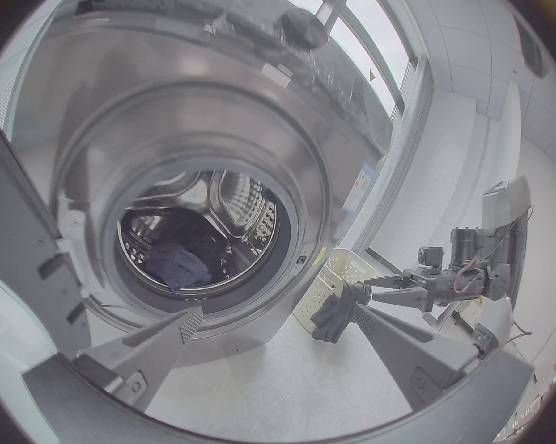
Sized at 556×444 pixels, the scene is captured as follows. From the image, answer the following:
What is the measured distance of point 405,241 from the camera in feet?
6.057

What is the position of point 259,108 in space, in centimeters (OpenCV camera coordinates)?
(-1.9, -12.3, 15.1)

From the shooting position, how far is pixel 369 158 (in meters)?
0.283

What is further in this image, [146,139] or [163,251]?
[163,251]

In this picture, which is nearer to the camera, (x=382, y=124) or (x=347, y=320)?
(x=382, y=124)

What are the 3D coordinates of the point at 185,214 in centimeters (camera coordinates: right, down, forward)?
(-27.7, -2.4, 44.1)

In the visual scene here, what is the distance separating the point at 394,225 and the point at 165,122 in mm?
2570

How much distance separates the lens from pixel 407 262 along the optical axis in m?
1.804

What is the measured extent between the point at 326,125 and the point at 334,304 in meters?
0.604

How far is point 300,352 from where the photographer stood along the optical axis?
1.842ft

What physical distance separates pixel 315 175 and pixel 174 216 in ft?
1.366

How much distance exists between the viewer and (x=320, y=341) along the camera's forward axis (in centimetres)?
64.5

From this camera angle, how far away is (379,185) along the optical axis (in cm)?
158.8

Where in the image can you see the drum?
[183, 251]

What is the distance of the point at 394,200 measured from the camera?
1930 mm

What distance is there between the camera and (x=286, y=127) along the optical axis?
7.00 inches

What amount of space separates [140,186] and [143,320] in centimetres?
24.8

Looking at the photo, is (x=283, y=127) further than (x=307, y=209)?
No
